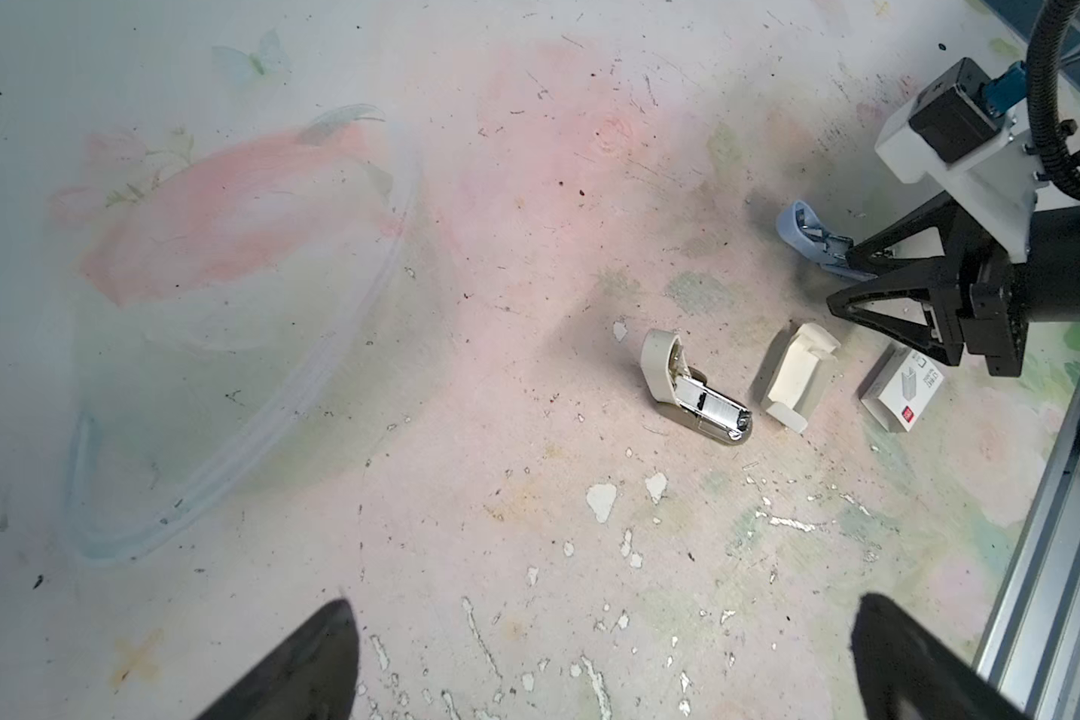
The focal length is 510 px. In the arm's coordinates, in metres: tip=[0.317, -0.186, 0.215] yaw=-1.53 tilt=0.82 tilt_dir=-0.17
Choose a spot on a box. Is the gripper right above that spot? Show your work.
Box: at (904, 380)
Going straight down, the gripper lands at: (515, 551)
Error right in the image ~ 0.265 m
Error up in the image ~ 0.098 m
Image right, in the arm's axes = (cos(yaw), sin(yaw)) = (cos(-1.53), sin(-1.53)) = (0.041, -0.999)
Image up, in the arm's axes = (-sin(yaw), cos(yaw)) = (0.999, 0.041)
Move = error right * image right + error up * image up = 0.265 * (0.041, -0.999) + 0.098 * (0.999, 0.041) = (0.109, -0.261) m
New position = tip + move = (0.317, -0.186) + (0.109, -0.261) = (0.426, -0.447) m
Distance to move = sqrt(0.109**2 + (-0.261)**2) = 0.283 m
Lined up (within 0.02 m)? 0.283 >= 0.02, so no
